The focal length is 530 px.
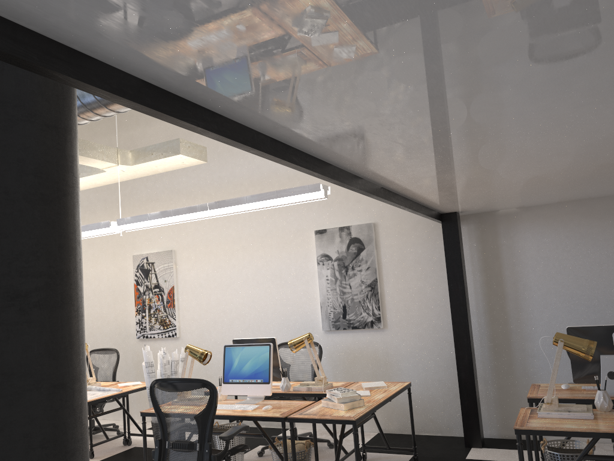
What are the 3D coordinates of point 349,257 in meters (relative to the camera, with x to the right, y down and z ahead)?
(0.49, 0.21, 6.11)

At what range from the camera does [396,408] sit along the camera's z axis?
5.82 m

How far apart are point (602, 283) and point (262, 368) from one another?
10.8 feet

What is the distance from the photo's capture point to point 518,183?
3.96 m

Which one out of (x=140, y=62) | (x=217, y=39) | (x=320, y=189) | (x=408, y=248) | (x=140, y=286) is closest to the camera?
(x=217, y=39)

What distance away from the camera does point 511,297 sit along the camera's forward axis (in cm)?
536

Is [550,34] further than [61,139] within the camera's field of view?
No

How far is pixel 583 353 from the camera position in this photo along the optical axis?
3.19 meters

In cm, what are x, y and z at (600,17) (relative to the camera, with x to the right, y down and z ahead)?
(81, -61, 147)

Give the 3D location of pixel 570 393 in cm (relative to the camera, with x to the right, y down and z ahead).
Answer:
(191, 112, 385)

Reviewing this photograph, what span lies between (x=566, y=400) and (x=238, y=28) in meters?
3.51

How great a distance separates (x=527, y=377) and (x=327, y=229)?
2.63 metres

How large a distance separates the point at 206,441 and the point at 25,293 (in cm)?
198

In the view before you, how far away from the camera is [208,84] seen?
1.71 metres

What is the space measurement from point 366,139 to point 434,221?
3457 millimetres

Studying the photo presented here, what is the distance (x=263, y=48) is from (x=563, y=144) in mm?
2045

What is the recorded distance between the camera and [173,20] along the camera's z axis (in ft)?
4.29

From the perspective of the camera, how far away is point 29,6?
3.94ft

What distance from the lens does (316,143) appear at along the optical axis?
2485 millimetres

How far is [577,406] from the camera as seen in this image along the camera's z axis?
3230mm

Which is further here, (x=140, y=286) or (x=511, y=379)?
(x=140, y=286)

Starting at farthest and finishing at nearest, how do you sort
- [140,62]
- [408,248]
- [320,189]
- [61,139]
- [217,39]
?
[408,248] > [320,189] > [61,139] > [140,62] > [217,39]

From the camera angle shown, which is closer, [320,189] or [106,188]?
[320,189]
